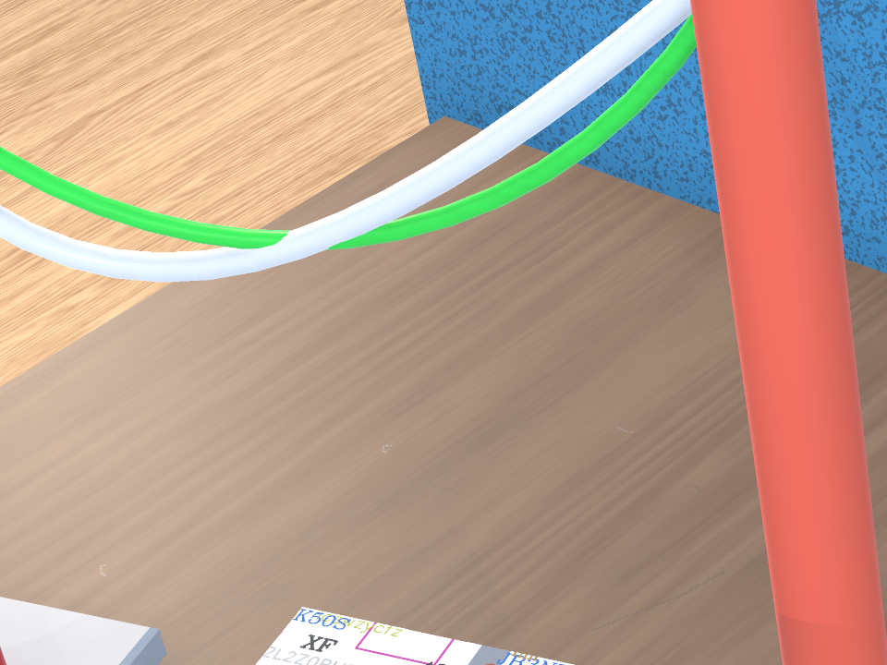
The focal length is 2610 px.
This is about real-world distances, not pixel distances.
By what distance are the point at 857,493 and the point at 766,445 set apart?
0.03 meters

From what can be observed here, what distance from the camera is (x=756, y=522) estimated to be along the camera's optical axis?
35.04 inches

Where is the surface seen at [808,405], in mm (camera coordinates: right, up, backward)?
(87, -17, -622)

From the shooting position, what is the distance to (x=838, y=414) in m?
0.63

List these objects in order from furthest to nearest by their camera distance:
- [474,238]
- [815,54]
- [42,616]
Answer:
[474,238], [42,616], [815,54]

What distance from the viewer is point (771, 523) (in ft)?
2.13

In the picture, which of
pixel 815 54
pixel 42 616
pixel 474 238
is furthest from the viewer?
pixel 474 238

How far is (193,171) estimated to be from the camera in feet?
9.92

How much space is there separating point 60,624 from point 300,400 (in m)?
0.16

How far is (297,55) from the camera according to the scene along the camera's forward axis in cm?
322.8

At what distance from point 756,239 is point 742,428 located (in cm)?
34.4

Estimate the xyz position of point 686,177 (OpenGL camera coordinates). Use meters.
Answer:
(0.099, 0.063, -1.066)

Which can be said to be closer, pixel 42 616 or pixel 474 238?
pixel 42 616

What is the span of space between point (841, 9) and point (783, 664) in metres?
0.34

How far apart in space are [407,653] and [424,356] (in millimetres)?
441

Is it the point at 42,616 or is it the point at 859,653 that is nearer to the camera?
the point at 859,653

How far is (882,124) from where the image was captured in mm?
964

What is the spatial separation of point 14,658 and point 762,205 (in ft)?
1.25

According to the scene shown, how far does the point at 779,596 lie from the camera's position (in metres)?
0.66

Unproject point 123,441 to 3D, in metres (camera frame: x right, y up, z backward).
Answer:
(-0.122, -0.042, -1.000)

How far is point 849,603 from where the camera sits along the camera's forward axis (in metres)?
0.66

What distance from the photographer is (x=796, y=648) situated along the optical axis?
0.67 meters

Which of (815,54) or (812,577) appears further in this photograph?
(812,577)
